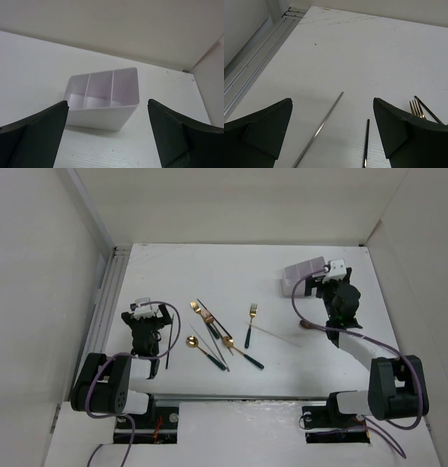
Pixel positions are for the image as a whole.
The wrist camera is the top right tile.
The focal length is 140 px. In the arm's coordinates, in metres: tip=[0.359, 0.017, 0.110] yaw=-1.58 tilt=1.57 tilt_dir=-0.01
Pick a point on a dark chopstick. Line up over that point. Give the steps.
Dark chopstick: at (366, 143)
Spot straight below the gripper: (330, 133)
Gap right in the image ≈ 0.060 m
Gap up in the image ≈ -0.014 m
Image right, in the arm's axes = (cos(yaw), sin(yaw)) = (cos(-1.58), sin(-1.58)) = (-0.009, -1.000)
Image up, in the arm's axes = (-sin(yaw), cos(yaw)) = (1.000, -0.009)
Move = gap right · image right + gap up · image up = 0.060 · (-0.009, -1.000) + (-0.014) · (1.000, -0.009) = (-0.015, -0.060) m
New position = tip + move = (0.359, 0.017) + (-0.015, -0.060) = (0.344, -0.043) m
Distance to move = √((-0.015)² + (-0.060)²) = 0.062 m
Lined up to begin with (within 0.02 m)? 0.062 ≥ 0.02, so no
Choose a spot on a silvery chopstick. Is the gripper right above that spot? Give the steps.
Silvery chopstick: at (320, 127)
Spot straight below the gripper: (330, 133)
Gap right in the image ≈ -0.017 m
Gap up in the image ≈ 0.010 m
Image right, in the arm's axes = (cos(yaw), sin(yaw)) = (cos(-1.58), sin(-1.58)) = (-0.009, -1.000)
Image up, in the arm's axes = (-sin(yaw), cos(yaw)) = (1.000, -0.009)
Move = gap right · image right + gap up · image up = -0.017 · (-0.009, -1.000) + 0.010 · (1.000, -0.009) = (0.010, 0.017) m
New position = tip + move = (0.359, 0.017) + (0.010, 0.017) = (0.369, 0.034) m
Distance to move = √(0.010² + 0.017²) = 0.01972 m
Lined up (within 0.02 m)? 0.01972 < 0.02, so yes
